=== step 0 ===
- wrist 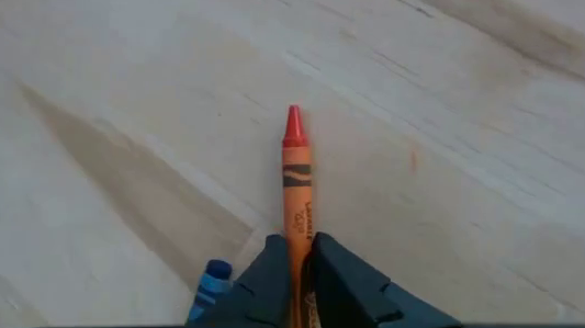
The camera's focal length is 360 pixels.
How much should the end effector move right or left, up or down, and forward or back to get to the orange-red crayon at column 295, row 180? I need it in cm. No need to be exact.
Left 1 centimeter; up 3 centimeters; back 1 centimeter

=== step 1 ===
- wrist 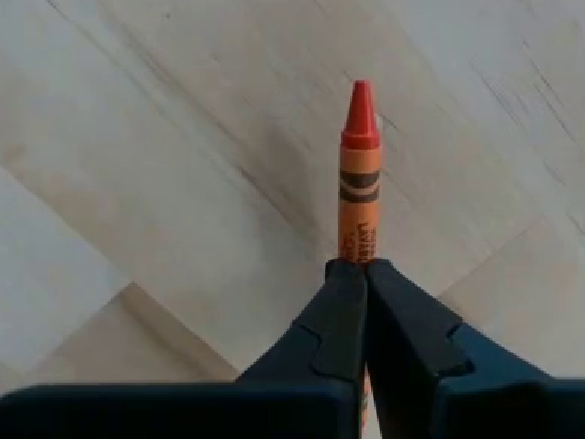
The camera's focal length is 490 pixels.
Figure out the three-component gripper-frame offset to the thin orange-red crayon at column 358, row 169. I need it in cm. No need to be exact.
Left 0 centimeters; up 3 centimeters; back 0 centimeters

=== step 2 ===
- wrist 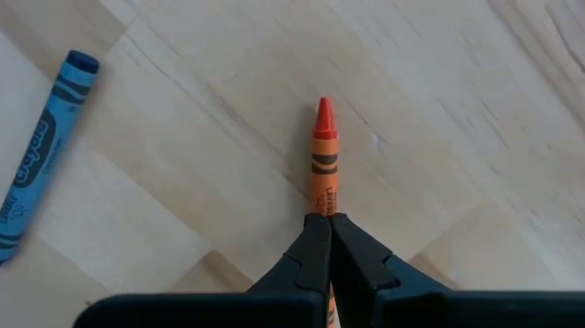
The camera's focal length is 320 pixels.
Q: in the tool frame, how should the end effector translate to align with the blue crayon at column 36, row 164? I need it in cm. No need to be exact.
Left 10 centimeters; up 2 centimeters

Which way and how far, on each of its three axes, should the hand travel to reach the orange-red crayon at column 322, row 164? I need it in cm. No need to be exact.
Left 0 centimeters; up 2 centimeters; back 0 centimeters

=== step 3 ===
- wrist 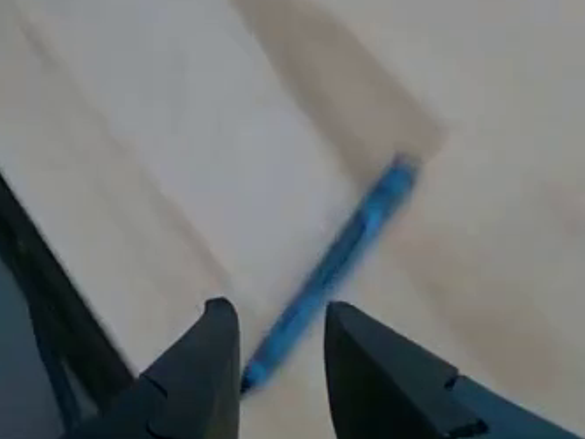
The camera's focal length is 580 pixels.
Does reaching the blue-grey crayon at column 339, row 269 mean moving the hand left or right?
Right

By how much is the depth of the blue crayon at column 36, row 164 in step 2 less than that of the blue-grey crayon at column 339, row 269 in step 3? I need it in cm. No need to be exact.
7 centimeters

